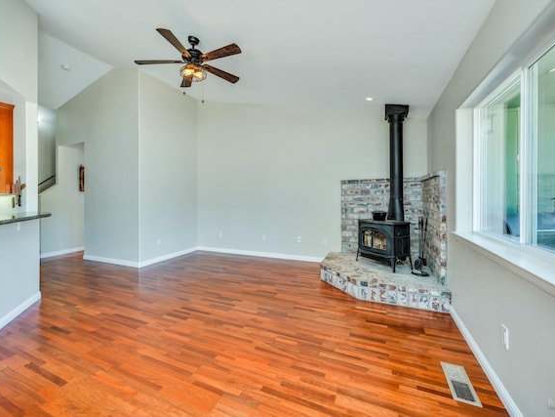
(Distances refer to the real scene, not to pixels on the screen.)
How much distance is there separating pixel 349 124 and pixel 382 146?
723 millimetres

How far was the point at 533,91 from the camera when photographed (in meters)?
1.77

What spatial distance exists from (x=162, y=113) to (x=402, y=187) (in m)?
4.48

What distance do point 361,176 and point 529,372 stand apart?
3.85m

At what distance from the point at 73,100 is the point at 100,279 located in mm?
3867

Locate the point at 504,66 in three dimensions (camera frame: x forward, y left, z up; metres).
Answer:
(1.89, -1.51, 0.94)

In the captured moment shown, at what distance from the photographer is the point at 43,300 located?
10.8 ft

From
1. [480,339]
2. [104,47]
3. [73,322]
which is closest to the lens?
[480,339]

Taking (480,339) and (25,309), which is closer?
(480,339)

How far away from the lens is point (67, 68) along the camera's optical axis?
473 cm

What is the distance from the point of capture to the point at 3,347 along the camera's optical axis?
225cm

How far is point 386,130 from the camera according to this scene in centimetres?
488

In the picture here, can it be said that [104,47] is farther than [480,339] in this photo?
Yes

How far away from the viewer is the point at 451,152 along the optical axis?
3.01 meters

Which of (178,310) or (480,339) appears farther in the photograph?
(178,310)

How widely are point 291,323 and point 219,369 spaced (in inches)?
37.1

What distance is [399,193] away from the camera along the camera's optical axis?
4.20m

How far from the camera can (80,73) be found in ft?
16.2

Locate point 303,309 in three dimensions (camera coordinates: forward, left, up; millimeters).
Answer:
(3134, -292, -1136)

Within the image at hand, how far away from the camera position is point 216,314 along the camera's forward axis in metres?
2.94

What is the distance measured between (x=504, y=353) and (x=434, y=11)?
7.87 ft

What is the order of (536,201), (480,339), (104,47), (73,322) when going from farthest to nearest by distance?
(104,47) → (73,322) → (480,339) → (536,201)

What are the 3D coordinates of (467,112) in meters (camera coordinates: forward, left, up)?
(2.74, -1.84, 0.93)
